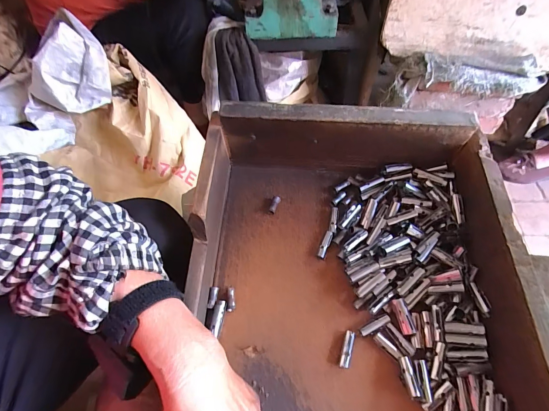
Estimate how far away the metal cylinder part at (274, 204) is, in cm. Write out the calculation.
Opposite edges: (277, 195), (271, 214)
Physical span ≈ 2.6 cm
Span in pixels = sqrt((277 - 271)^2 + (214 - 195)^2) = 20 px
Focal length ≈ 320 px
Depth = focal length * physical span / span in pixels = 320 * 2.6 / 20 = 41.6 cm
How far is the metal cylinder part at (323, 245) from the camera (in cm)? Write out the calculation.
Opposite edges: (330, 231), (319, 258)
Physical span ≈ 3.7 cm
Span in pixels = sqrt((330 - 319)^2 + (258 - 231)^2) = 29 px
Depth = focal length * physical span / span in pixels = 320 * 3.7 / 29 = 40.8 cm
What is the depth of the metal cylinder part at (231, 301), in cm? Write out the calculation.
Opposite edges: (231, 286), (230, 312)
Physical span ≈ 3.0 cm
Span in pixels = sqrt((231 - 230)^2 + (312 - 286)^2) = 26 px
Depth = focal length * physical span / span in pixels = 320 * 3.0 / 26 = 36.9 cm
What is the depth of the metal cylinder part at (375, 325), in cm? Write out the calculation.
Opposite edges: (360, 335), (389, 316)
Physical span ≈ 3.8 cm
Span in pixels = sqrt((389 - 360)^2 + (335 - 316)^2) = 35 px
Depth = focal length * physical span / span in pixels = 320 * 3.8 / 35 = 34.7 cm
